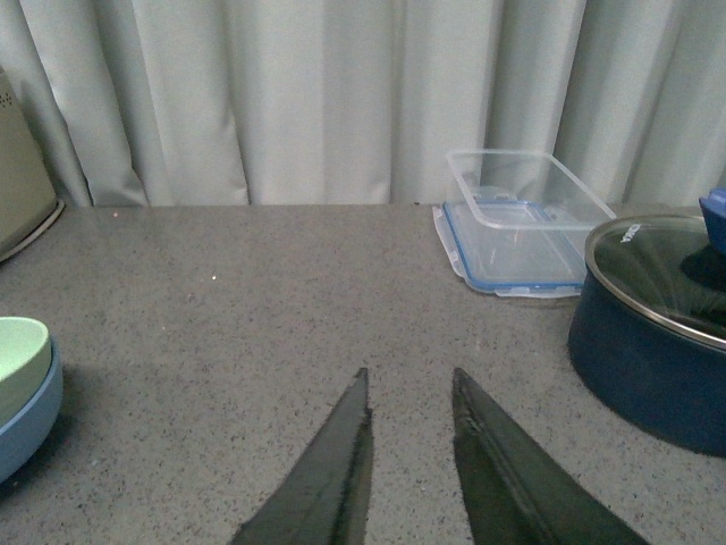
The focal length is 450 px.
Q: What's the depth of the surface at <472, 80> in this frame? (in inches) Round it.
A: Approximately 22 inches
Q: How far does the camera sit from the surface at <516, 210>? (in inches) Round it.
A: Approximately 24 inches
Q: Please tell me the depth of the surface at <220, 382> as seen from the camera. (in inches) Round it.
A: Approximately 14 inches
